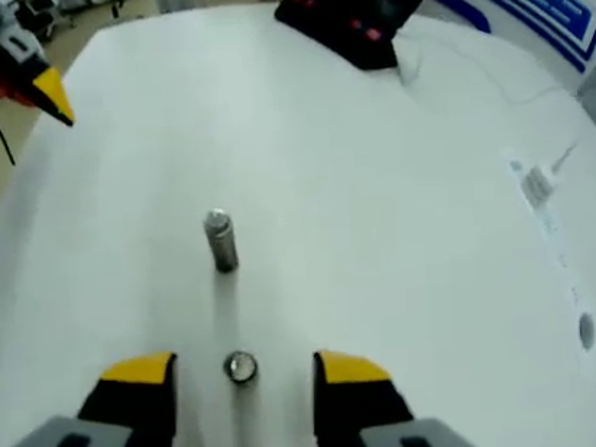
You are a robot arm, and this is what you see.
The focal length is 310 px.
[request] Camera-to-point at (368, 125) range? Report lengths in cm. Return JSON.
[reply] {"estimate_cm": 29.7}
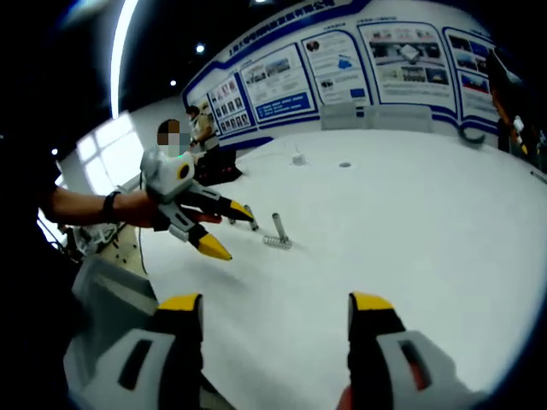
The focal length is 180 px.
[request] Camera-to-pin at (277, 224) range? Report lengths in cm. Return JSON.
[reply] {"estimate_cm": 29.7}
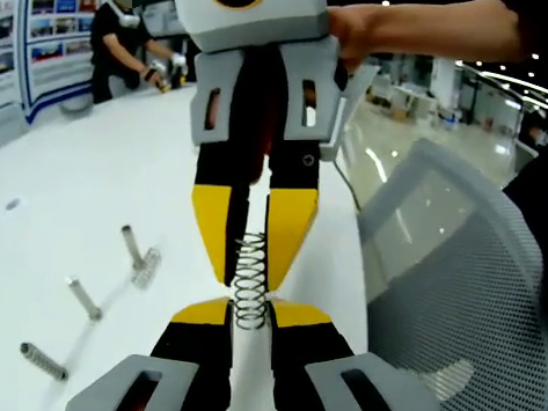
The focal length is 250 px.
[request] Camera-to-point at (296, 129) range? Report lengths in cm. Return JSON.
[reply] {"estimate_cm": 10.4}
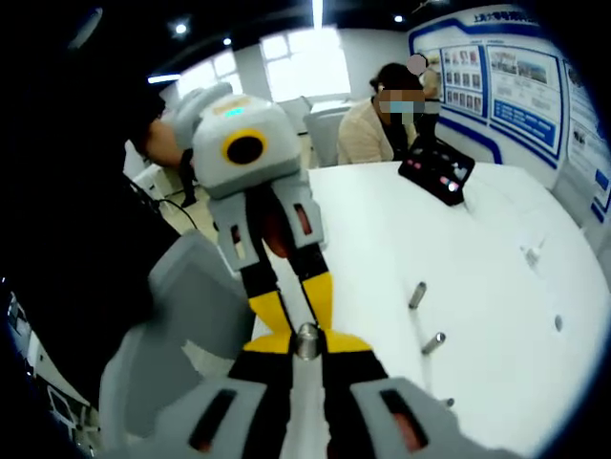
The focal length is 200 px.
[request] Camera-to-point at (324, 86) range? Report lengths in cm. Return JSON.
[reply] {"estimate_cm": 329.2}
